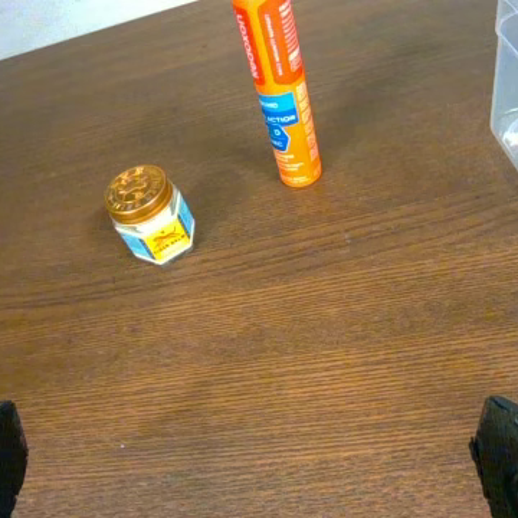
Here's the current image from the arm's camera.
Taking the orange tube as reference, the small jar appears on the left side in the photo.
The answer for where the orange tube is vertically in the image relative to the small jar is up.
